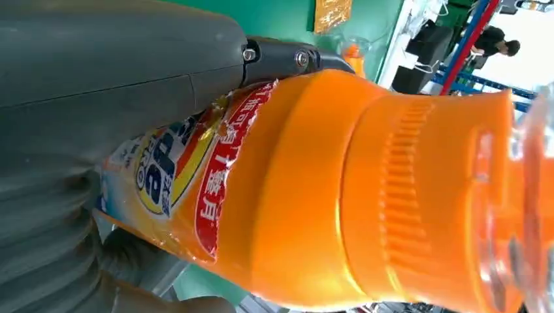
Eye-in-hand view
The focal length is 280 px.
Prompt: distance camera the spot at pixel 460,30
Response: That's 81.2in.

